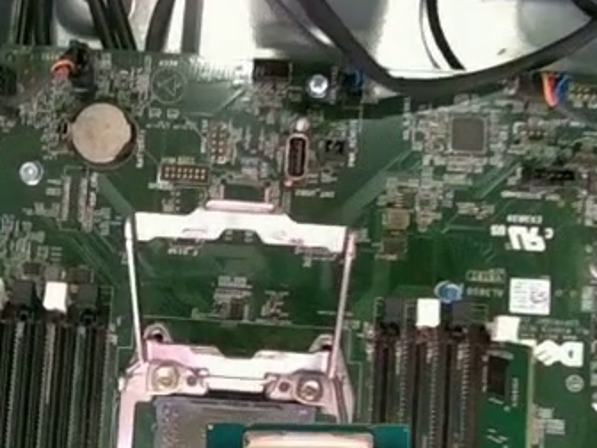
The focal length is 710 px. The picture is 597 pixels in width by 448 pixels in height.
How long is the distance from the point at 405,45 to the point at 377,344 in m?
0.107

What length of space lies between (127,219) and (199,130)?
38mm

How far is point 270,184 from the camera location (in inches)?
9.30

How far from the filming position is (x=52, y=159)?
0.767ft

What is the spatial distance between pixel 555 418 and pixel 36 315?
17.1 centimetres

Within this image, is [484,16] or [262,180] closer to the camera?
[262,180]

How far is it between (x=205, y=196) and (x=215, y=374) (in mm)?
58

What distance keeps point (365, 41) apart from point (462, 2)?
3.8 cm

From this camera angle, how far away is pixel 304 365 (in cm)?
22.5

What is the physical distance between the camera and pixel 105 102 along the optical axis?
0.235 metres

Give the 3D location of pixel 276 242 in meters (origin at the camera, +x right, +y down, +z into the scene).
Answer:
(-0.007, 0.006, 0.229)

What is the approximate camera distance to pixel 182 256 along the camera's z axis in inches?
9.16

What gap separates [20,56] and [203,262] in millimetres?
95

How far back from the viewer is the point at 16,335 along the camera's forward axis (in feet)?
0.740

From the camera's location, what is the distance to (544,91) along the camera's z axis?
0.243 meters

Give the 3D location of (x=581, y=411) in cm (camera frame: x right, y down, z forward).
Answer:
(9.2, 6.1, 23.4)

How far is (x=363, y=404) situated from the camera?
22.9cm

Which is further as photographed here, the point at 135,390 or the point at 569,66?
the point at 569,66

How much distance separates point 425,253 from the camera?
237 mm

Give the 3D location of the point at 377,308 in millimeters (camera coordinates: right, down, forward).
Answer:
(26, 28, 234)
